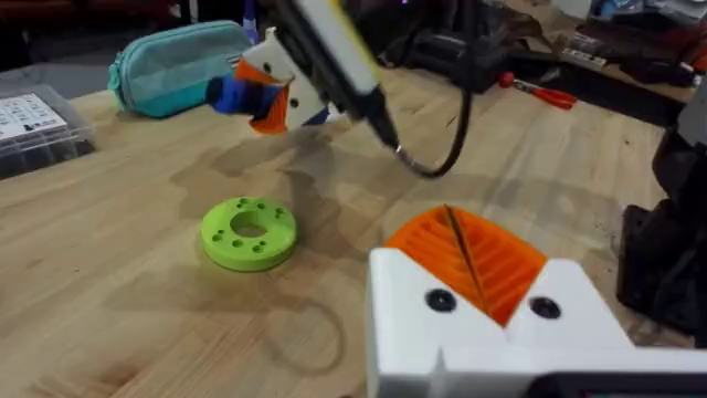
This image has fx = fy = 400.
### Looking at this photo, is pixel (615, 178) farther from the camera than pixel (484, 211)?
yep

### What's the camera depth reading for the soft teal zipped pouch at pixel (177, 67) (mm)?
approx. 561 millimetres

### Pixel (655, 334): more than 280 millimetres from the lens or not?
yep

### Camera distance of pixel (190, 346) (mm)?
approx. 299 millimetres

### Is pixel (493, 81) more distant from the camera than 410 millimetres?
yep

